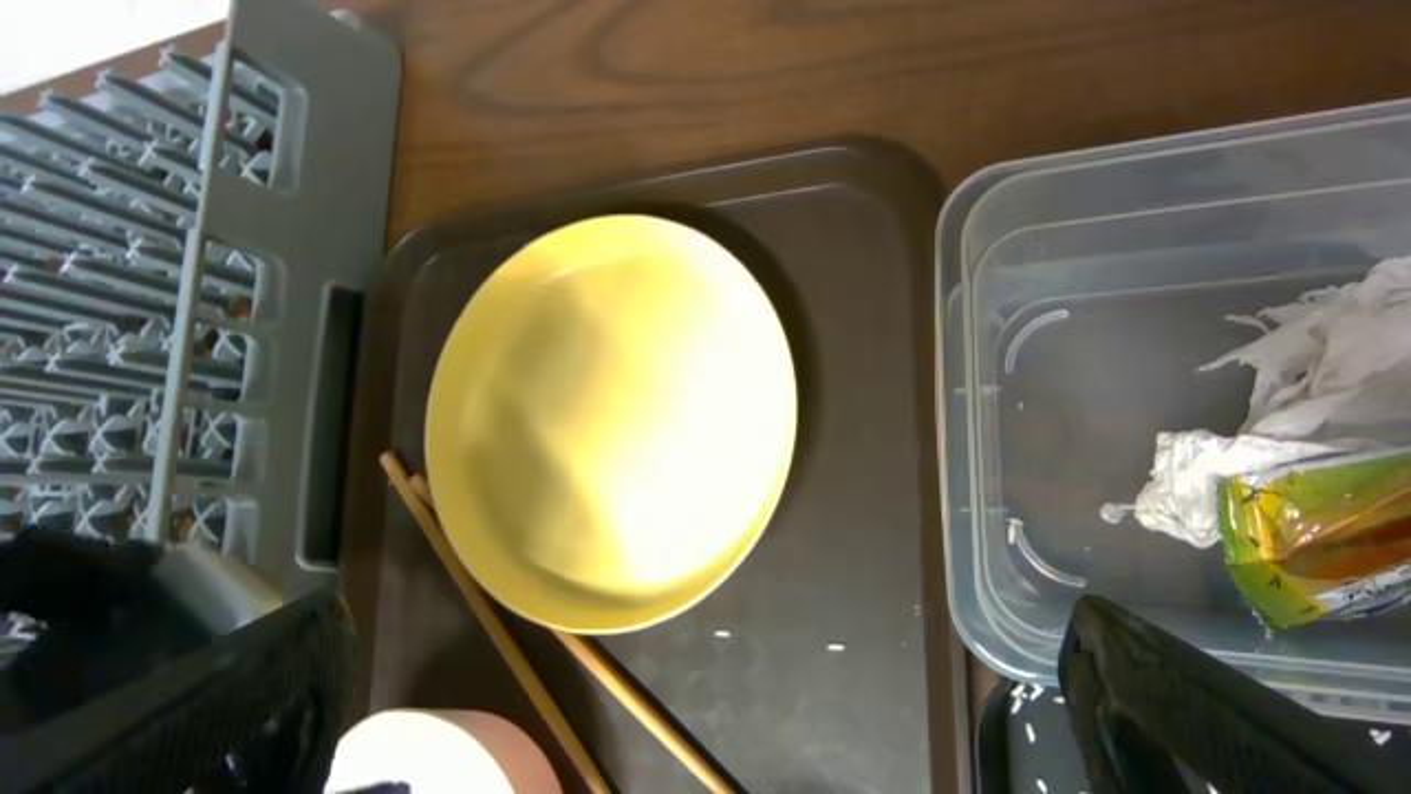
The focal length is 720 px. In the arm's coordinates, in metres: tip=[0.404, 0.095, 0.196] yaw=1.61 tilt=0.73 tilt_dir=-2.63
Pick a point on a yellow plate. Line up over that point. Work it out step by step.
Yellow plate: at (614, 406)
Going straight down, the gripper lands at: (897, 583)
Error right in the image: about -0.125 m
Error up in the image: about 0.077 m
Image right, in the arm's axes = (cos(yaw), sin(yaw)) = (cos(1.61), sin(1.61)) = (-0.039, 0.999)
Image up, in the arm's axes = (-sin(yaw), cos(yaw)) = (-0.999, -0.039)
Move = error right * image right + error up * image up = -0.125 * (-0.039, 0.999) + 0.077 * (-0.999, -0.039) = (-0.072, -0.128) m
New position = tip + move = (0.404, 0.095) + (-0.072, -0.128) = (0.332, -0.033) m
Length of the move = sqrt((-0.072)^2 + (-0.128)^2) = 0.147 m
Lined up already (within 0.02 m)? 0.147 >= 0.02, so no
